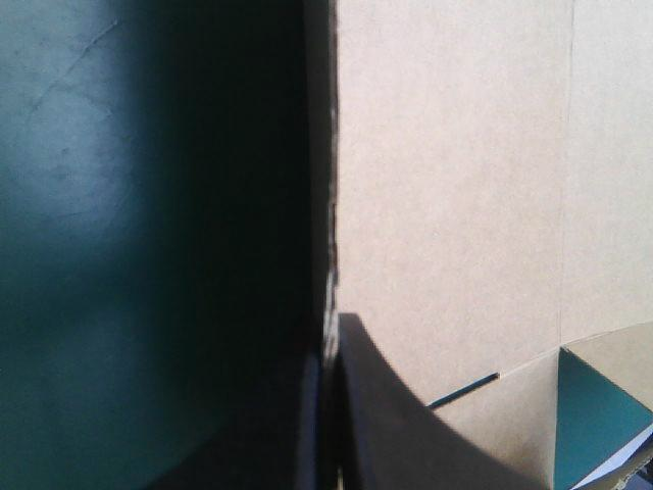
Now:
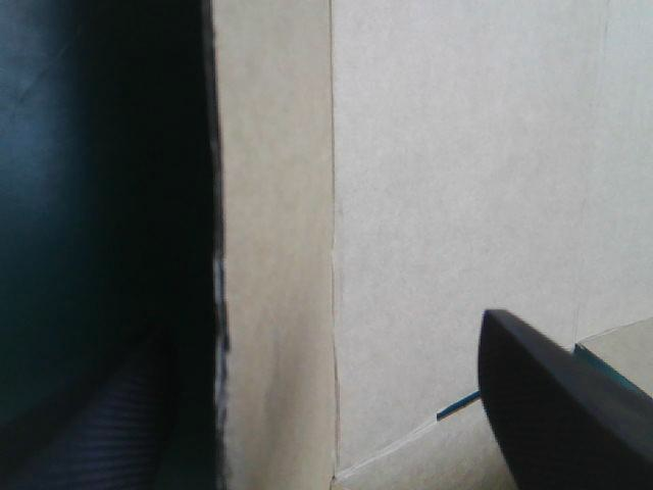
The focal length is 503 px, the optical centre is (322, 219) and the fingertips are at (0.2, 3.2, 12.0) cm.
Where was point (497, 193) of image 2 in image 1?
[472, 197]
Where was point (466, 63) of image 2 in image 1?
[437, 79]
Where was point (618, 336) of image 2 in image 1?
[604, 340]
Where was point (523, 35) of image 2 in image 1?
[490, 53]
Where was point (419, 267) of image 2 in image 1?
[400, 265]
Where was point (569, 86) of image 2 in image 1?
[538, 100]
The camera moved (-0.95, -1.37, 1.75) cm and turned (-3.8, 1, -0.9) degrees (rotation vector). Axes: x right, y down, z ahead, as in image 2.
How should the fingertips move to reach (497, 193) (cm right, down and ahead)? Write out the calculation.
Match in image 1: (472, 197)
Lens distortion: small
Corrected for the turn = (472, 197) rotated by (3.8, -1, 0.9) degrees = (464, 166)
Parallax in x = 464 − 497 = -33 px
Pixels from centre = 464 − 322 = 142 px
Depth = (focal length × move right − pixels from centre × move ahead) / parallax = (503 × (-0.95) − 142 × 1.75) / (-33) = (-477.85 − 248.5) / (-33) = -726.35 / (-33) = 22.0 cm
Right of the camera = (x − centre x) × depth / focal length = (497 − 322) × 22.0 / 503 = 7.7 cm
Down from the camera = (y − centre y) × depth / focal length = (193 − 219) × 22.0 / 503 = -1.1 cm
Offset = (right, down, depth) − fingertips = (7.7, -1.1, 22.0) − (0.2, 3.2, 12.0) = (7.5, -4.3, 10.0) cm
Between the fingers? no
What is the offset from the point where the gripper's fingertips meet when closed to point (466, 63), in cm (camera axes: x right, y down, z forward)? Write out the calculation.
Match in image 1: (437, 79)
Lens distortion: small
Corrected for the turn = (437, 79) rotated by (3.8, -1, 0.9) degrees = (433, 45)
Parallax in x = 433 − 466 = -33 px
Pixels from centre = 433 − 322 = 111 px
Depth = (focal length × move right − pixels from centre × move ahead) / parallax = (503 × (-0.95) − 111 × 1.75) / (-33) = (-477.85 − 194.25) / (-33) = -672.1 / (-33) = 20.4 cm
Right of the camera = (x − centre x) × depth / focal length = (466 − 322) × 20.4 / 503 = 5.8 cm
Down from the camera = (y − centre y) × depth / focal length = (63 − 219) × 20.4 / 503 = -6.3 cm
Offset = (right, down, depth) − fingertips = (5.8, -6.3, 20.4) − (0.2, 3.2, 12.0) = (5.6, -9.5, 8.4) cm
Between the fingers? no
